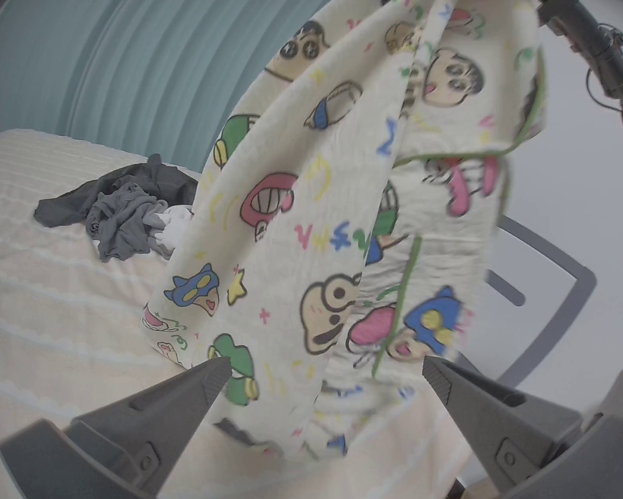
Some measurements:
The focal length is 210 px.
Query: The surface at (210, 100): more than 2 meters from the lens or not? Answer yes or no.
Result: no
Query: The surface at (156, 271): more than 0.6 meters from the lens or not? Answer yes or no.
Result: no
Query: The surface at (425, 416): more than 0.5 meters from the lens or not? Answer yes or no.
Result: no
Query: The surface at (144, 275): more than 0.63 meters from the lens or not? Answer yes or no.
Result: no
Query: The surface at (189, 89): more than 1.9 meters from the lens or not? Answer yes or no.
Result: no
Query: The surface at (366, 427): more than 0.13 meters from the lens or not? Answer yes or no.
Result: yes
